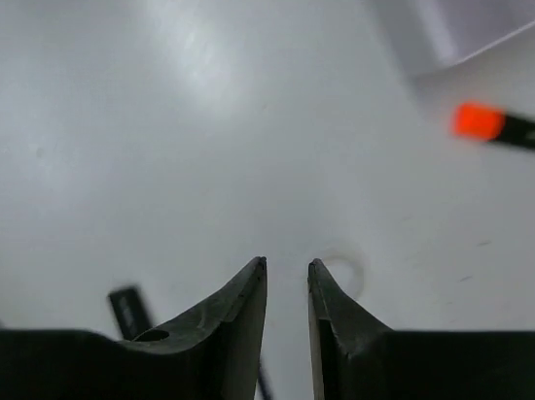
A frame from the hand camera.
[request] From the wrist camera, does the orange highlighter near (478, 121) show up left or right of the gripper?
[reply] right
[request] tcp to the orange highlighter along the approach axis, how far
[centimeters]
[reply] 18.4 centimeters
